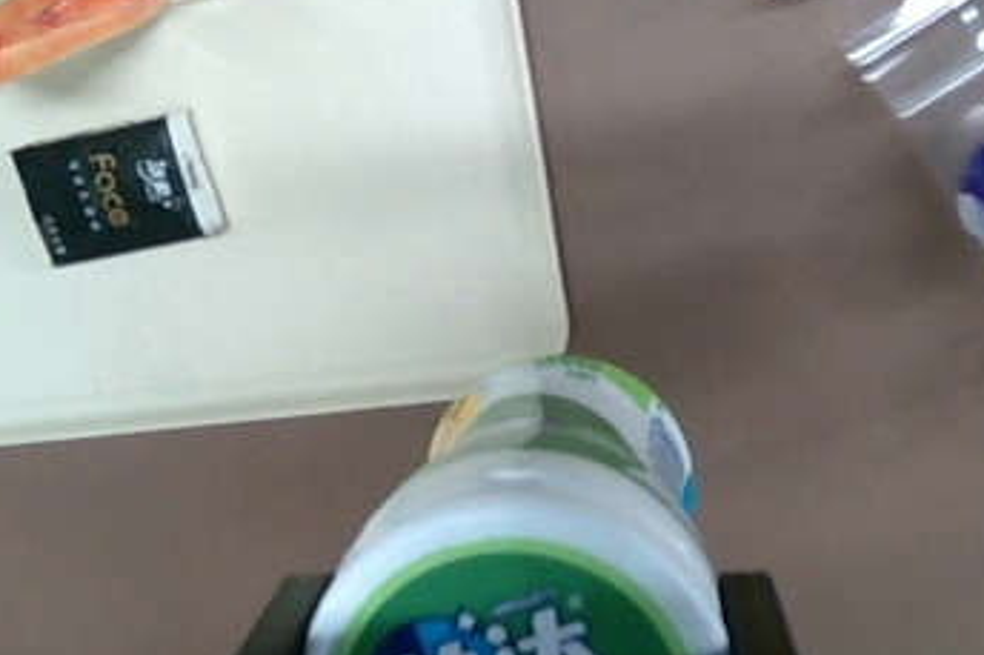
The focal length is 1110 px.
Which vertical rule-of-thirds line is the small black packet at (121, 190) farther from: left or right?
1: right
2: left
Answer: 1
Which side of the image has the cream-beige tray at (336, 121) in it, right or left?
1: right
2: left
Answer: 2
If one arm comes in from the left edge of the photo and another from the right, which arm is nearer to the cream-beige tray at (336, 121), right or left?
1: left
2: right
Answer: 1
